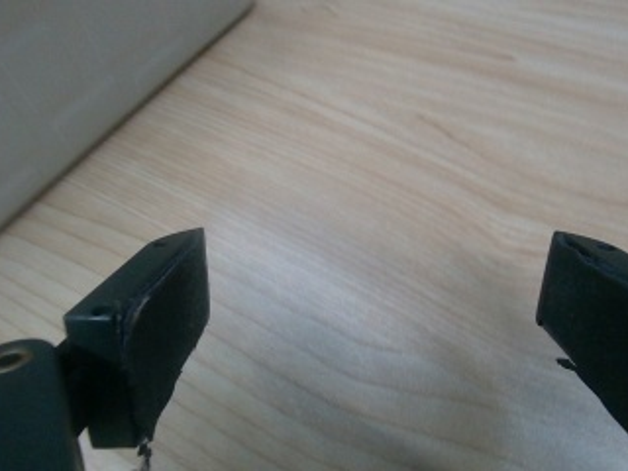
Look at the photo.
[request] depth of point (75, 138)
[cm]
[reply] About 16.0 centimeters.
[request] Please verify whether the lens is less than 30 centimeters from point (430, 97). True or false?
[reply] True.
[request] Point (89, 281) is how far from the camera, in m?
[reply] About 0.138 meters.
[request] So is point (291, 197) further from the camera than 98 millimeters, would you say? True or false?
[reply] True.
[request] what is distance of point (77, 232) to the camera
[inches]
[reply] About 5.9 inches.
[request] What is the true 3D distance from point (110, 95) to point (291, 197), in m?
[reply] About 0.082 meters.
